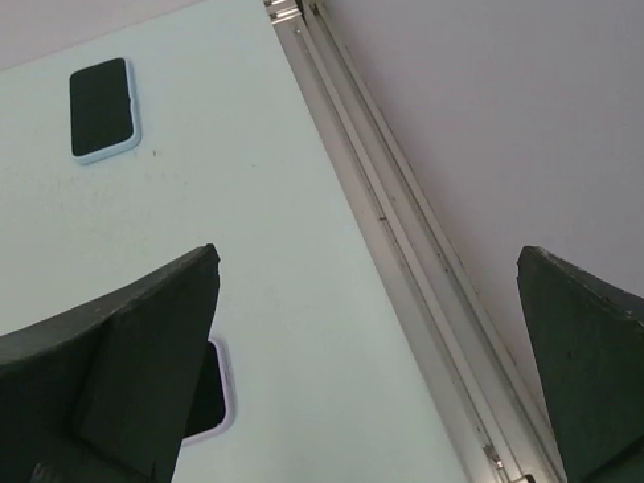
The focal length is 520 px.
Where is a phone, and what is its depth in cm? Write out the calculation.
Location: (103, 99)
Endpoints: (70, 115), (136, 106)
Size in the image = √((136 - 70)² + (115 - 106)²) = 67 px
Physical size ≈ 7.8 cm
Distance from the camera = focal length · physical size / size in the image = 520 · 7.8 / 67 = 60.5 cm
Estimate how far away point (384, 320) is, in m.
0.419
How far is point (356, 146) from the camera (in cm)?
53.8
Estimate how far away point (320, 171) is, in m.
0.511
